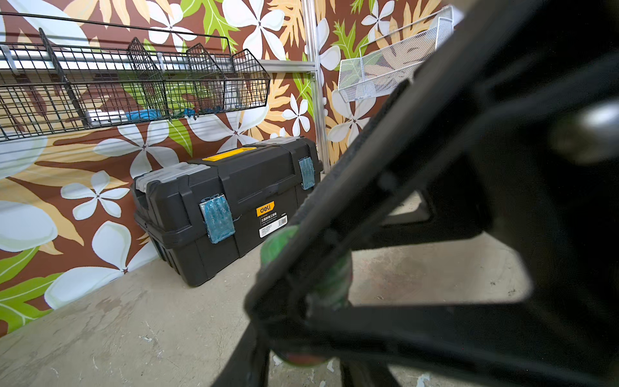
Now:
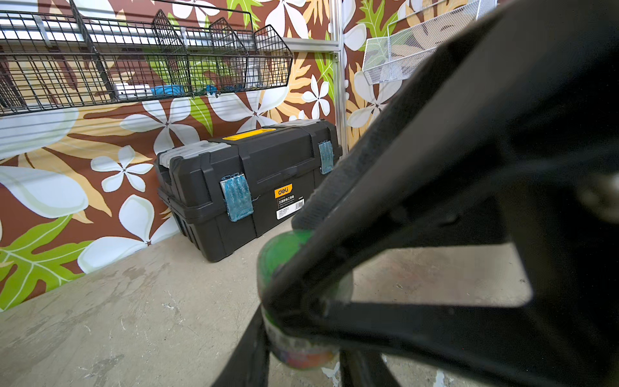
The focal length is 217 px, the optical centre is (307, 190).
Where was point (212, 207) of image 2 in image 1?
[192, 231]
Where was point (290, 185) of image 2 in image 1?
[272, 202]
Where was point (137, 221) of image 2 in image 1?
[112, 248]
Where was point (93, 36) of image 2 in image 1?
[64, 63]
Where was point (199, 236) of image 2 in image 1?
[179, 261]
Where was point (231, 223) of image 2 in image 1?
[212, 245]
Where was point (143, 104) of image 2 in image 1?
[118, 128]
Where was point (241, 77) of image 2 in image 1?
[220, 99]
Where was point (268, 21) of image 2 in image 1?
[245, 45]
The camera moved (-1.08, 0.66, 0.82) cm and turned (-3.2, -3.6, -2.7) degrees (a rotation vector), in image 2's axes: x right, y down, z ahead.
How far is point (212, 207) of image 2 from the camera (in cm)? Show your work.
In image 1: (192, 231)
Lens distortion: small
Corrected for the turn = (192, 231) rotated by (3.2, 3.6, 2.7) degrees = (208, 213)
Disparity in y = 213 - 207 = 6 px, too small to triangulate
Depth ≈ 35.8 cm
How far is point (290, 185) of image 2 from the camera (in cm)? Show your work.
In image 1: (272, 202)
Lens distortion: small
Corrected for the turn = (272, 202) rotated by (3.2, 3.6, 2.7) degrees = (286, 188)
Disparity in x = 286 - 290 = -4 px, too small to triangulate
Depth ≈ 48.4 cm
